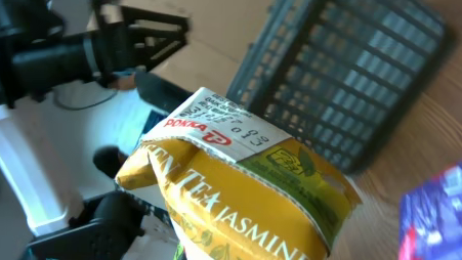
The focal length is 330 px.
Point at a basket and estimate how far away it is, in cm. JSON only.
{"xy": [341, 59], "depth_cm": 54.3}
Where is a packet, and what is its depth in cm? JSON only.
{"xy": [289, 192], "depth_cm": 7.3}
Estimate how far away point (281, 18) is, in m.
0.742
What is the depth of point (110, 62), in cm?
39.0
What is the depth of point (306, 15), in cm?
48.7
